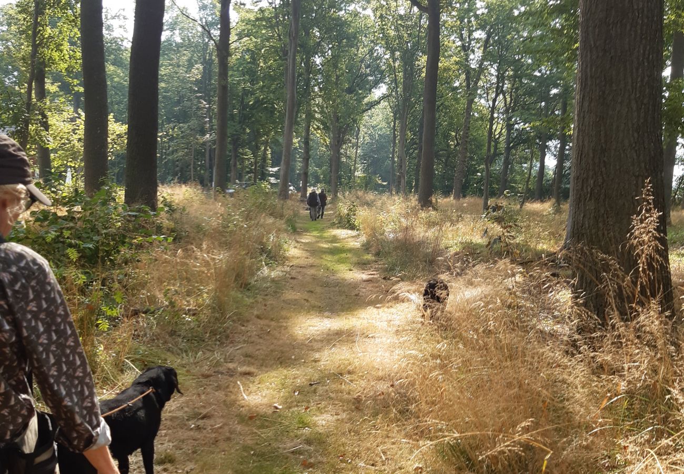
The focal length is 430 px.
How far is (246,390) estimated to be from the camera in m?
4.55

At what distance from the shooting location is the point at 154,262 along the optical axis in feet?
19.7

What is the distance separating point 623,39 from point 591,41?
11.0 inches

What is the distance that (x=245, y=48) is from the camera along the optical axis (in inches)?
1205

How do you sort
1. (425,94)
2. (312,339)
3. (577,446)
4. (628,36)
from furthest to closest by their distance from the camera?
(425,94), (312,339), (628,36), (577,446)

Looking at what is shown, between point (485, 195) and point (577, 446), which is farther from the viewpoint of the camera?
point (485, 195)

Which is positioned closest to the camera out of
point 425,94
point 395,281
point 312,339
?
point 312,339

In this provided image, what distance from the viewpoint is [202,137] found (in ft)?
124

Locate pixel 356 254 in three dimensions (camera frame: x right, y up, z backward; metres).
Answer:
(0.40, -0.49, -11.85)

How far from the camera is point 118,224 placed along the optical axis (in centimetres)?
586

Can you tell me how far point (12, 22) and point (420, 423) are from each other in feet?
92.2

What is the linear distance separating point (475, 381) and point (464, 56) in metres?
26.4

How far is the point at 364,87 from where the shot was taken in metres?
37.4

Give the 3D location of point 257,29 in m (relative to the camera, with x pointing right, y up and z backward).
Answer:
(-5.30, 12.96, -26.67)

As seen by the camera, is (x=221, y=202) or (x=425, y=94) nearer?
(x=221, y=202)

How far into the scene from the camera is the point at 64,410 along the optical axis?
1.30 meters

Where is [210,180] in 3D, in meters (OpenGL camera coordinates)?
(-12.56, 5.34, -40.72)

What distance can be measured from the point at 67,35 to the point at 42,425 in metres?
18.7

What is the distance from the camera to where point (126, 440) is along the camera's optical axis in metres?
2.70

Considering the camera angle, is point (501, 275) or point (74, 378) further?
point (501, 275)

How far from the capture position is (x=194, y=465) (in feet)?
10.9

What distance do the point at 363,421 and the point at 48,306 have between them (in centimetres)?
319

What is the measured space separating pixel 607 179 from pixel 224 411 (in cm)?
431
